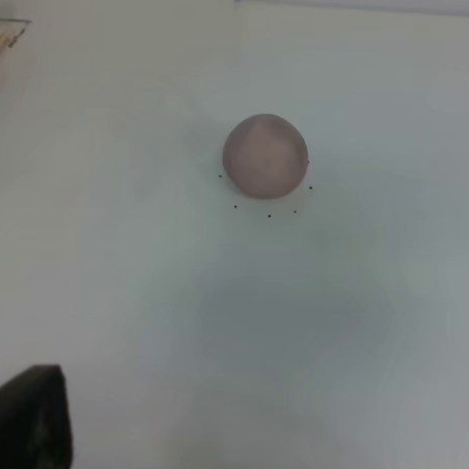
[request] Are the gripper fingertips closer than 150 millimetres to the peach? Write 1 for yes and 0 for no.
[reply] 0
